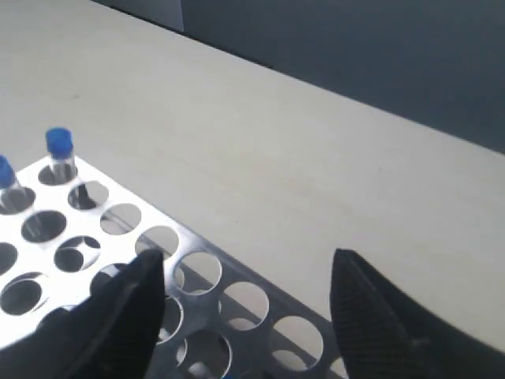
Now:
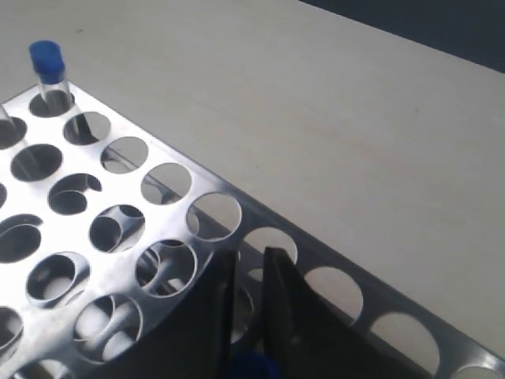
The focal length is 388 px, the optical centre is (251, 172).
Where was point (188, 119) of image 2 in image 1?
[176, 180]
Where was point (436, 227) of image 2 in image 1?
[399, 279]
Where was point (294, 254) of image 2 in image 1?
[266, 305]
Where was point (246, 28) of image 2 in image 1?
[229, 96]
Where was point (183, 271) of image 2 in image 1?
[170, 321]
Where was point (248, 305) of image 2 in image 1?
[226, 351]
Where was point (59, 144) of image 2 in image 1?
[64, 209]
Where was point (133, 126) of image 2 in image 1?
[129, 193]
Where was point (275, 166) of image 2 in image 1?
[255, 223]
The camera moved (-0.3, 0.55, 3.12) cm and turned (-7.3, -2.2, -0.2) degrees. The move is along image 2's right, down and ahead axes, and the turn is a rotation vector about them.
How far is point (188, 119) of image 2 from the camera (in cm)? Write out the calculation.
Match in image 1: (176, 180)
Lens distortion: small
Without the rotation = (176, 180) rotated by (7.3, 2.2, 0.2) degrees = (191, 130)
Disparity in y = 130 - 119 = 11 px
Pixels from centre = 130 - 172 = -42 px
Depth = (focal length * move down - pixels from centre * move ahead) / disparity = (388 * 0.55 - (-42) * 3.12) / 11 = (213.4 - (-131.04)) / 11 = 344.44 / 11 = 31.3 cm
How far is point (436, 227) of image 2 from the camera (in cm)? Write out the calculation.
Match in image 1: (399, 279)
Lens distortion: small
Without the rotation = (399, 279) rotated by (7.3, 2.2, 0.2) degrees = (412, 229)
Disparity in x = 412 - 436 = -24 px
Pixels from centre = 412 - 251 = 161 px
Depth = (focal length * move right - pixels from centre * move ahead) / disparity = (388 * (-0.3) - 161 * 3.12) / (-24) = (-116.4 - 502.32) / (-24) = -618.72 / (-24) = 25.8 cm
